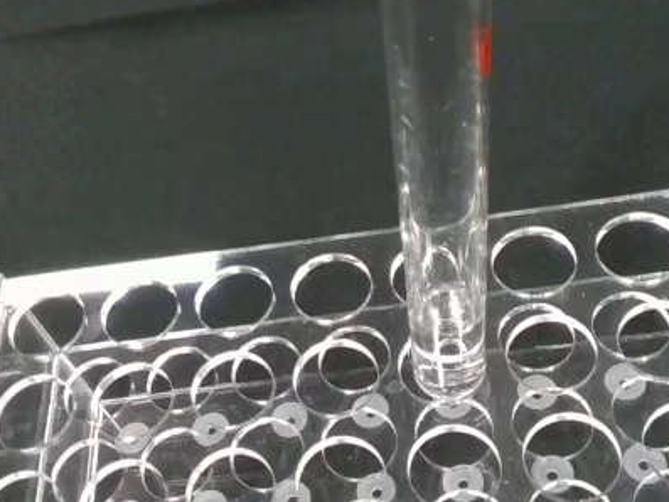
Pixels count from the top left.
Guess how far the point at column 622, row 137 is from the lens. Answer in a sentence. The image puts the point at column 622, row 137 at a depth of 35 cm.
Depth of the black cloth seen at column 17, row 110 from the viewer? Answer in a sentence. The black cloth seen at column 17, row 110 lies at roughly 41 cm from the camera.
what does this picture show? it shows a clear tube with a small red mark near the top, standing in a see-through acrylic rack full of round holes, with a dark backdrop behind it.
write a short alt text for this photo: a clear glass tube standing in a transparent rack against a dark background.
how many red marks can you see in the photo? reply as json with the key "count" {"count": 1}
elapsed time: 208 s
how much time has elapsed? 208 seconds
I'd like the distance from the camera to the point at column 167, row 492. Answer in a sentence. Along the camera's viewing axis, the point at column 167, row 492 is 28 cm out.
